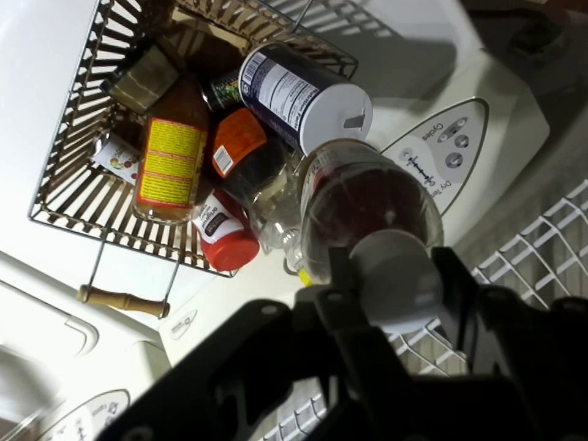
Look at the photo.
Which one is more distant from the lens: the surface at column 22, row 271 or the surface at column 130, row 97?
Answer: The surface at column 22, row 271
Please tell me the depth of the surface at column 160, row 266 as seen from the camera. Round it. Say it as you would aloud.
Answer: Fifty-seven centimetres
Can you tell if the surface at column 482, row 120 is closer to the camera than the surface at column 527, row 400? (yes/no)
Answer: No
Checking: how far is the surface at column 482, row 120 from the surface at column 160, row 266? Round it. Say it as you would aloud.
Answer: Forty-five centimetres
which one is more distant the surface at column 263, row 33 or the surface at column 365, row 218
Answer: The surface at column 263, row 33
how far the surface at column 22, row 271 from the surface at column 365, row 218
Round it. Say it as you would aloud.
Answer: Sixty-four centimetres
